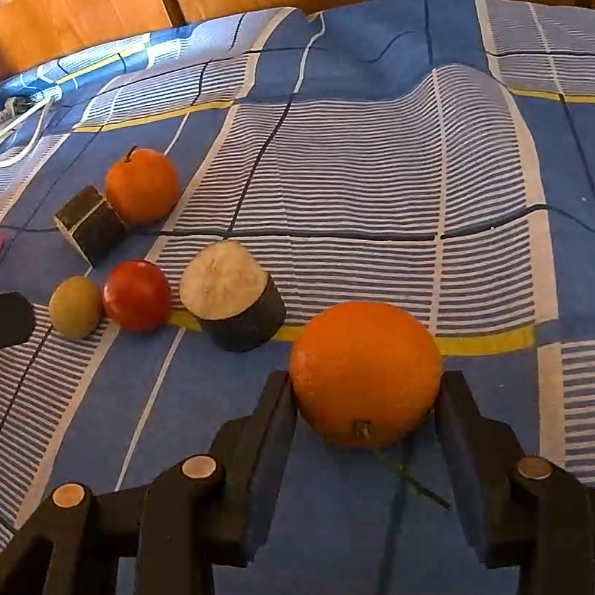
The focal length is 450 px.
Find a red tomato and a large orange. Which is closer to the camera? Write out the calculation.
Red tomato: pixel (138, 292), depth ≈ 15.6 cm
Large orange: pixel (363, 364), depth ≈ 10.5 cm
Comparison: 10.5 < 15.6
Closer to the camera: large orange
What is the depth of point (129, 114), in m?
0.30
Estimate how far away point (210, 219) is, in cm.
20.6
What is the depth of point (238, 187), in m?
0.22
